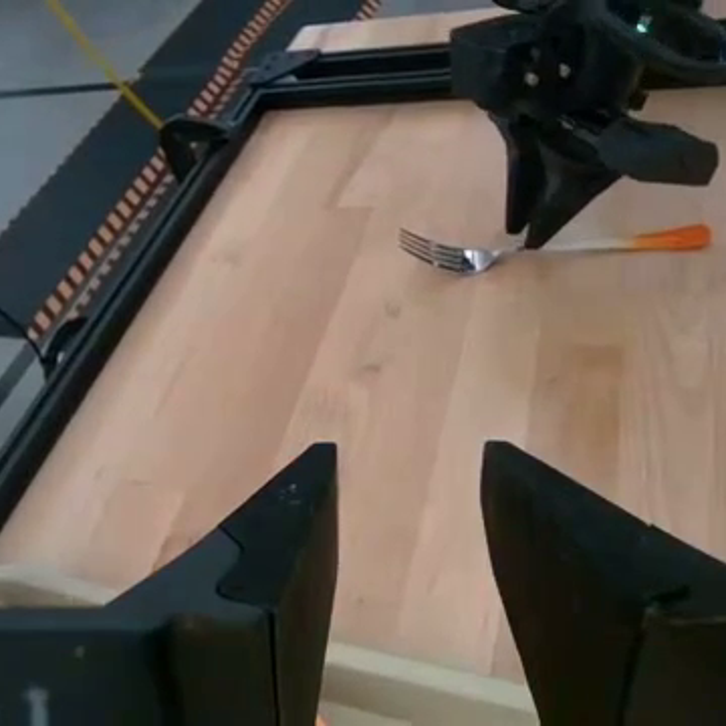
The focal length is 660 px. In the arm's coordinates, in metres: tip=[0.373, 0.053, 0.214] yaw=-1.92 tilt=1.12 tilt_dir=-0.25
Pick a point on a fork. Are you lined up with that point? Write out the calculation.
Fork: at (587, 240)
Spot straight below the gripper: below the image
Gap right in the image ≈ 0.111 m
Gap up in the image ≈ 0.308 m
Image right, in the arm's axes = (cos(yaw), sin(yaw)) = (cos(-1.92), sin(-1.92)) = (-0.342, -0.940)
Image up, in the arm's axes = (-sin(yaw), cos(yaw)) = (0.940, -0.342)
Move = gap right · image right + gap up · image up = 0.111 · (-0.342, -0.940) + 0.308 · (0.940, -0.342) = (0.252, -0.210) m
Target = tip + move = (0.373, 0.053) + (0.252, -0.210) = (0.625, -0.157) m
Length of the move = √(0.252² + (-0.210)²) = 0.328 m
Lined up (within 0.02 m)? 0.328 ≥ 0.02, so no
